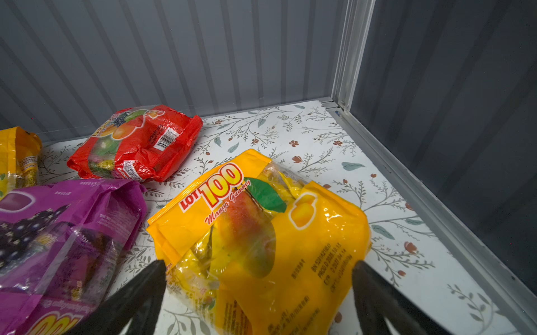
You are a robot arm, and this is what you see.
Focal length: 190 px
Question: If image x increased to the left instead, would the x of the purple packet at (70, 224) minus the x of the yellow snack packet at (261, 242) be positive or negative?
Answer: Positive.

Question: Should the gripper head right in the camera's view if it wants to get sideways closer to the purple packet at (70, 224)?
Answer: No.

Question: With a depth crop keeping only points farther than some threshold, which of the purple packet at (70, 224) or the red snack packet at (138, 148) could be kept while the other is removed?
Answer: The red snack packet.

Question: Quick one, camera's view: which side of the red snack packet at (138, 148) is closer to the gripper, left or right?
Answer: Right.

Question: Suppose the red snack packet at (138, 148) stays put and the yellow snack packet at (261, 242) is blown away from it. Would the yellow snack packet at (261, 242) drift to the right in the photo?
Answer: Yes.

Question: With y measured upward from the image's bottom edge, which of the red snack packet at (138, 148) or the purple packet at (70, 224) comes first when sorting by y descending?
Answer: The red snack packet.

